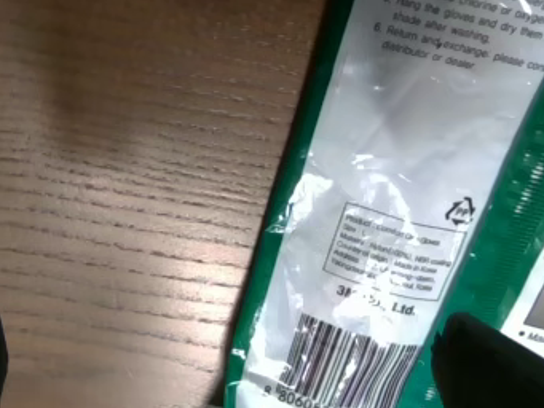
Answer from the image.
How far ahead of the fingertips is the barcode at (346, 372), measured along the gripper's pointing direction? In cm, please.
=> 4 cm
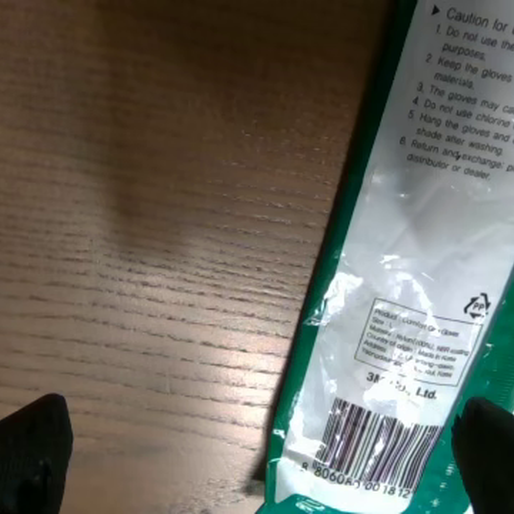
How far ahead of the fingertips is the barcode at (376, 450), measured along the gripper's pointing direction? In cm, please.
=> 4 cm
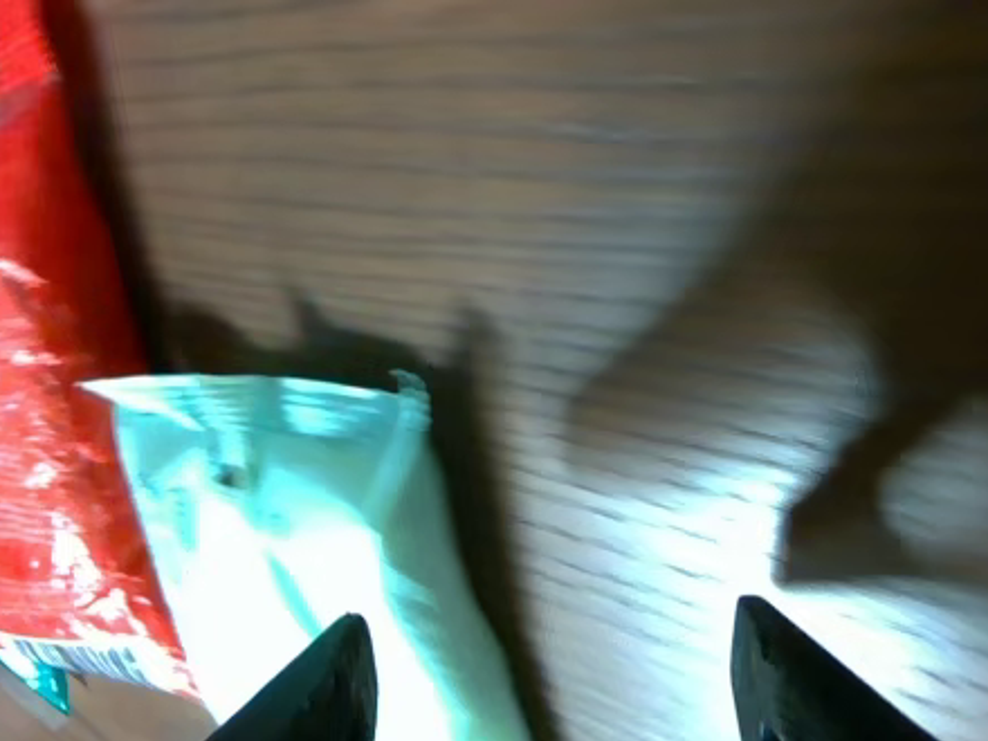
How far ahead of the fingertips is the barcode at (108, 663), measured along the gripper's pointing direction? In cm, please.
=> 5 cm
